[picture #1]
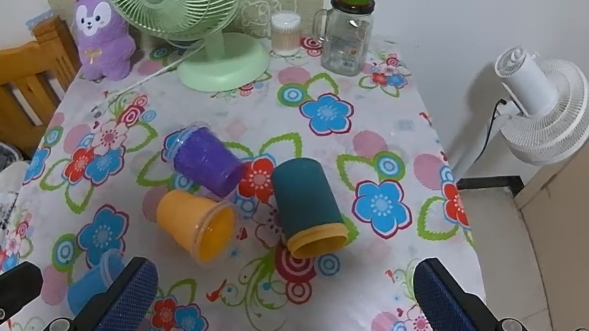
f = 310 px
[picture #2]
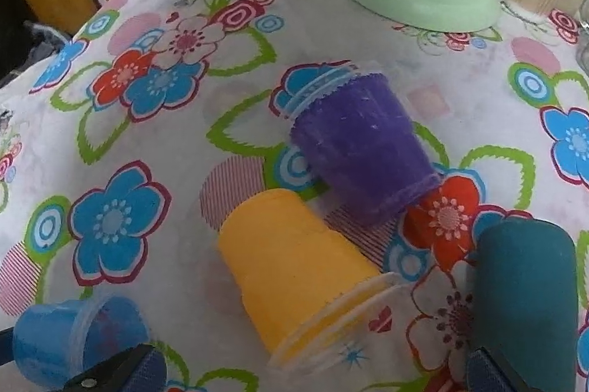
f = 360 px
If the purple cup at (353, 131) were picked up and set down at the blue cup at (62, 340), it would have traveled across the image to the left.
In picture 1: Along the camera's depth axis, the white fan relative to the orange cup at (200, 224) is farther.
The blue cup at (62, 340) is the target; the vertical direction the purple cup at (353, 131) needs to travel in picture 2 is down.
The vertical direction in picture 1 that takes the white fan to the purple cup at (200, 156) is down.
